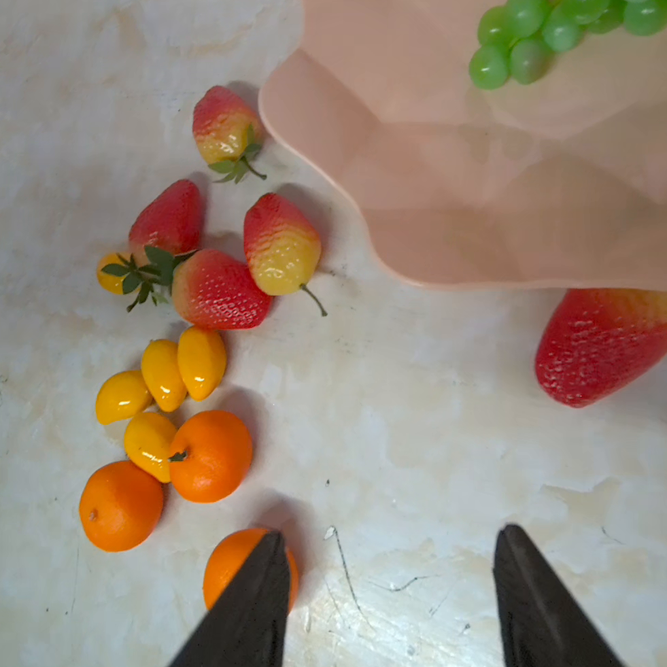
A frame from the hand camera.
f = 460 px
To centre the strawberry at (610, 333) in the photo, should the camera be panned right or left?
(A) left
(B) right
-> B
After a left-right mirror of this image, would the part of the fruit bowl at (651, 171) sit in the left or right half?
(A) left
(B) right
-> A
